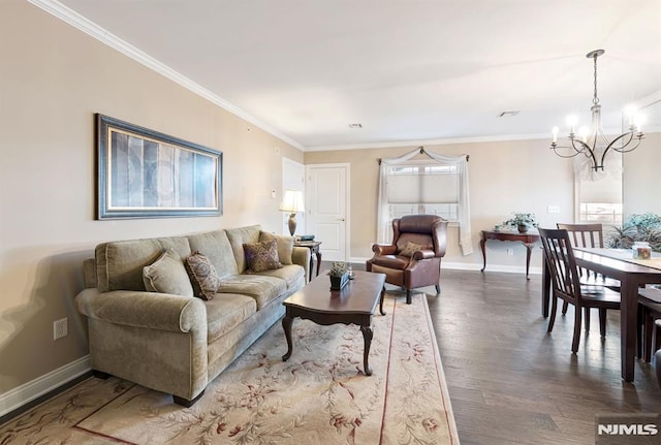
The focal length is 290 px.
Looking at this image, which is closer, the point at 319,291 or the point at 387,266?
the point at 319,291

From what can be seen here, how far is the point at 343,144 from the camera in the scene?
19.4 ft

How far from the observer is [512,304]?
3.46m

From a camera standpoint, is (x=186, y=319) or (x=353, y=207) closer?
(x=186, y=319)

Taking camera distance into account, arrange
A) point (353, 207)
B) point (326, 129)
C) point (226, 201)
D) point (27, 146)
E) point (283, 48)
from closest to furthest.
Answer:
1. point (27, 146)
2. point (283, 48)
3. point (226, 201)
4. point (326, 129)
5. point (353, 207)

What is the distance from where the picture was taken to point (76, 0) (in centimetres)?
185

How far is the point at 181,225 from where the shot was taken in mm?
2936

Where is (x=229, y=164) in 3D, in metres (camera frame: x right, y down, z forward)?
(-1.31, -0.75, 3.72)

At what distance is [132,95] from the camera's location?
7.90 feet

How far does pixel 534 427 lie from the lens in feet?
4.95

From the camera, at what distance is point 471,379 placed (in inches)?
76.7

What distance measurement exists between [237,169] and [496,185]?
178 inches

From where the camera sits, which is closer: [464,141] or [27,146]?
[27,146]

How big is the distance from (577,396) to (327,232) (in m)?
4.76

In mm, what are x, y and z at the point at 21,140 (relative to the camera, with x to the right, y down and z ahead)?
(-1839, -485, 1703)

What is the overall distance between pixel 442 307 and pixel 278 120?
11.3ft

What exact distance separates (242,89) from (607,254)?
4011mm

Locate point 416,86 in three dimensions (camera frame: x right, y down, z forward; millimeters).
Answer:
(939, -1484, 3119)

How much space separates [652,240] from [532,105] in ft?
8.48

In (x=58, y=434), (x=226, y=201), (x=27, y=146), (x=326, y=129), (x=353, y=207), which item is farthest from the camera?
(x=353, y=207)

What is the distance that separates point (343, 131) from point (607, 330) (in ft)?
13.8

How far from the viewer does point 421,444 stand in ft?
4.58

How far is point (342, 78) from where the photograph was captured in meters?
2.96
